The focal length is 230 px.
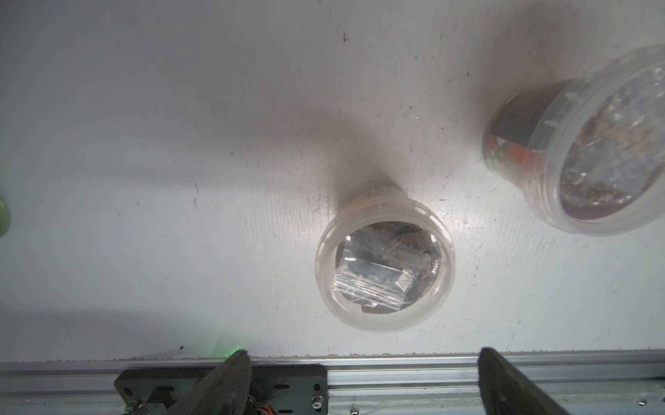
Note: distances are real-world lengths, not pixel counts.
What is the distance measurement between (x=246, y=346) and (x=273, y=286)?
7.3cm

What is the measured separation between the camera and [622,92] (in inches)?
3.56

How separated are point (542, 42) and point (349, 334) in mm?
238

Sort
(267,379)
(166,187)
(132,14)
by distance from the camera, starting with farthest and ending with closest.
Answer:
(267,379), (166,187), (132,14)

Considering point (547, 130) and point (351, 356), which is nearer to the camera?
point (547, 130)

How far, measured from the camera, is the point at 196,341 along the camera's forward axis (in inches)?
8.38

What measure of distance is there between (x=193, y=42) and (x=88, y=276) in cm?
18.5

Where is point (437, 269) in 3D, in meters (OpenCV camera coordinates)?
(0.042, 0.022, 0.114)

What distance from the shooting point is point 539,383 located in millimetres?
261

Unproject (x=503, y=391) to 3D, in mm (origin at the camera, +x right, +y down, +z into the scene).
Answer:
(47, 49, 72)

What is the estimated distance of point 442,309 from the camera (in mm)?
210

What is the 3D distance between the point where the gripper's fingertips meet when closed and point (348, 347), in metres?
0.14

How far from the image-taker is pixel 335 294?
0.12 m

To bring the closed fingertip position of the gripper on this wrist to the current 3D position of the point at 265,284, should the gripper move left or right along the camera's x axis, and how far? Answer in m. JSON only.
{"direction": "left", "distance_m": 0.070}

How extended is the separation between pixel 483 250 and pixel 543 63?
11.9 cm

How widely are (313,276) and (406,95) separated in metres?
0.14

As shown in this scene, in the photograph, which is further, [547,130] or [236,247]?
[236,247]

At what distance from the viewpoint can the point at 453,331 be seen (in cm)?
22.2

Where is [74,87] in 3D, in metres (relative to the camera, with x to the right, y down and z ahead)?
(-0.153, -0.070, 0.130)

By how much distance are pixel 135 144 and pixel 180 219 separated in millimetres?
50

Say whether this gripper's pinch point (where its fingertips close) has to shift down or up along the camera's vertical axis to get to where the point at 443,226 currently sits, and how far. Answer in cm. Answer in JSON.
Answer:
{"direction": "up", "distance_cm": 4.8}

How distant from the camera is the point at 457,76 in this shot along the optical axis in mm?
135

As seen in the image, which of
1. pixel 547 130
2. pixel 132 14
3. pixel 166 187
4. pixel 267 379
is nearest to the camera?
pixel 547 130

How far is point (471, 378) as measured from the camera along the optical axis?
25.1 cm

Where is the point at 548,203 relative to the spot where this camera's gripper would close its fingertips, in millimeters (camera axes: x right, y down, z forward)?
(86, -58, 7)

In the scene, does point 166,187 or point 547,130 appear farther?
point 166,187

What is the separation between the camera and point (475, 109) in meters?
0.14
